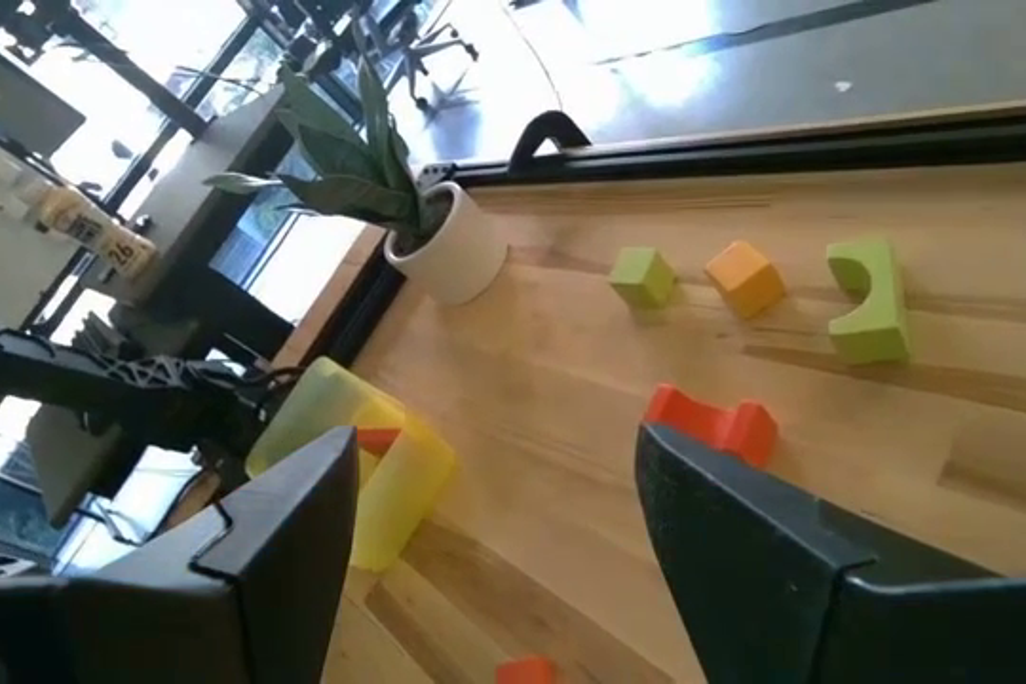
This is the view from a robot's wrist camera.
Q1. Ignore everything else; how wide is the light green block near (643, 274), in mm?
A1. 42 mm

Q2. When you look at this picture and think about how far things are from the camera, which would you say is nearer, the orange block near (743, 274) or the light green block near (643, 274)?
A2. the orange block

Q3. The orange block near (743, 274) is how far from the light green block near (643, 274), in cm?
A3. 6.9 cm

